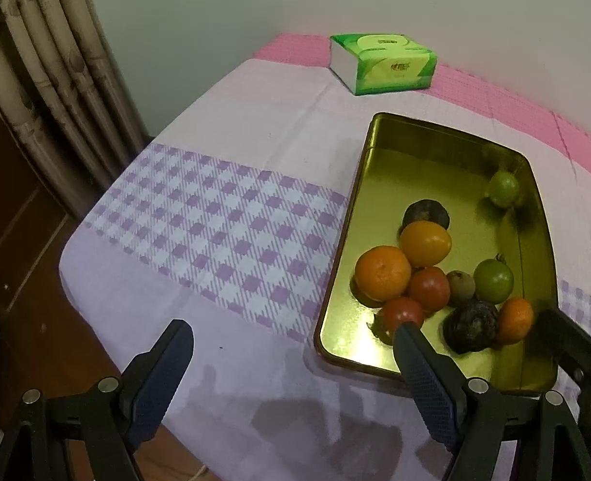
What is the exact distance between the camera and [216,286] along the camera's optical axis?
230 millimetres

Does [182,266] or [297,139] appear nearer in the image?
[182,266]

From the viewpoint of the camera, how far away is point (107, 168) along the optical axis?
0.91 meters

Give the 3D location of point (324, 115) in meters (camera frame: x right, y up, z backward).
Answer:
(0.035, 0.152, -0.341)

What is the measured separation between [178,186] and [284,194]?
0.377ft

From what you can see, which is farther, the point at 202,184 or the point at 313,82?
the point at 313,82

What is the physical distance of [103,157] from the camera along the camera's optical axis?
2.869ft

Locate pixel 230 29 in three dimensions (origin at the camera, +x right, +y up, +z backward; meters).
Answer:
(-0.147, 0.484, -0.547)

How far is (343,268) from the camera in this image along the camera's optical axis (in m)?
0.23

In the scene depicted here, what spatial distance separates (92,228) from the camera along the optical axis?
269mm

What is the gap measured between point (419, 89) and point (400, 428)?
0.43 m

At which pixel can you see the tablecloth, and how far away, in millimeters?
(212, 224), 263 millimeters

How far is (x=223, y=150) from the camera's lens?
31.5 cm

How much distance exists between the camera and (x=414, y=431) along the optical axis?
162 millimetres

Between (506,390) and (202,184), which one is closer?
(506,390)

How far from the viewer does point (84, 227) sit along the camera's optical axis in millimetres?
271

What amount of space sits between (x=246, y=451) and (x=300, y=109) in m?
0.36

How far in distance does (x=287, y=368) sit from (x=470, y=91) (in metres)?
0.49

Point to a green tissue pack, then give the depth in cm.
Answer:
[382, 62], 32.8 cm
